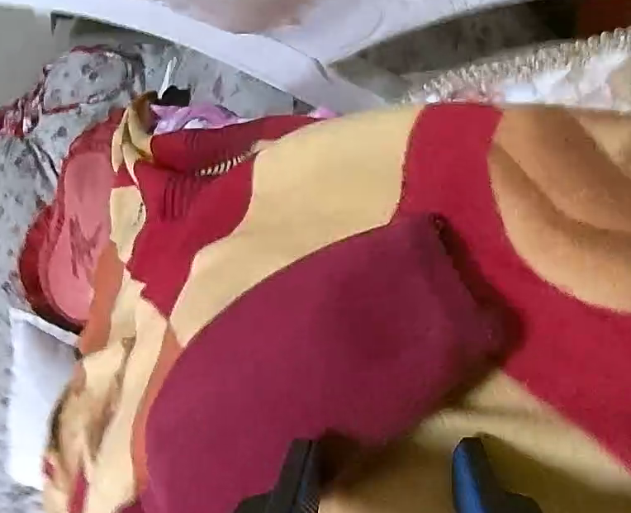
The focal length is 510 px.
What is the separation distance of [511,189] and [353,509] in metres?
0.100

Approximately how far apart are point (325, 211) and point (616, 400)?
0.453ft

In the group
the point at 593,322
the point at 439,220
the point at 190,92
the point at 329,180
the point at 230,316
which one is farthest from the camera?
the point at 190,92

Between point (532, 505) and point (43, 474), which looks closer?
point (532, 505)

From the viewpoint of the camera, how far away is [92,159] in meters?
0.849

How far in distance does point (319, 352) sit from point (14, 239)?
3.375 feet

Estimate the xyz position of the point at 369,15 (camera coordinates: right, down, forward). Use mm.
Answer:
(25, -129, 249)

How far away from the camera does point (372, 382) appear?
0.134 metres

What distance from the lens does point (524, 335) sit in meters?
0.123

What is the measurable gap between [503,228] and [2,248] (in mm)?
1084

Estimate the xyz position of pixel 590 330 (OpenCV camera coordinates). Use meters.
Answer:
(0.066, 0.017, 0.110)

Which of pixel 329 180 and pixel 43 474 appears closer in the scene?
pixel 329 180

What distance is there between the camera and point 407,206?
0.175 m

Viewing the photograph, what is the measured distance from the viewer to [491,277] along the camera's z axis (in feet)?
0.453

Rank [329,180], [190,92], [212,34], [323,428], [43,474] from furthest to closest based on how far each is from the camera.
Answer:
[43,474]
[190,92]
[212,34]
[329,180]
[323,428]

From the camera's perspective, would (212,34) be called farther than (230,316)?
Yes

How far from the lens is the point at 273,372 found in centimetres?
15.7

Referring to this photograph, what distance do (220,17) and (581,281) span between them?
9.75 inches

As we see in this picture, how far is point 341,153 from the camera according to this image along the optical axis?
0.694 feet

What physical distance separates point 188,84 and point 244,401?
58.7 cm

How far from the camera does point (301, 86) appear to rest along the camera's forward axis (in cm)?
33.9

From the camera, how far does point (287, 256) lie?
0.211m

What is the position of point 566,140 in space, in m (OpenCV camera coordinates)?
(0.070, -0.036, 0.132)
